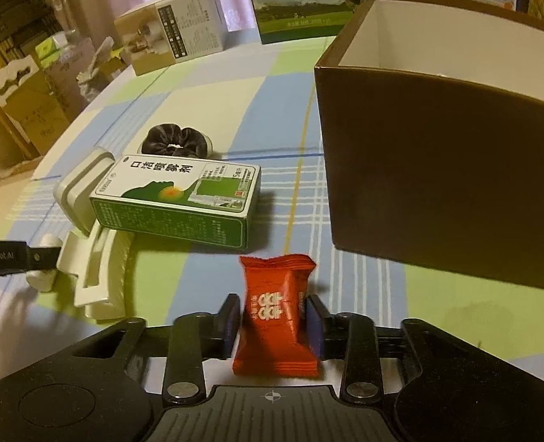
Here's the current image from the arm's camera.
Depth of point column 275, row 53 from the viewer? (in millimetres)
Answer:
437 mm.
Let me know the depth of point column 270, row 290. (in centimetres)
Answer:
13.5 cm.
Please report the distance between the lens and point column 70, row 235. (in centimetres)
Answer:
19.7 cm.
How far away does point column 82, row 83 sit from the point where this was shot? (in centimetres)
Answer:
89.6 cm.
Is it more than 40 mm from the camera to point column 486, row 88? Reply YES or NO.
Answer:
YES.
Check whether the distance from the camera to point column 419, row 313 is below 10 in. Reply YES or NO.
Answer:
YES.
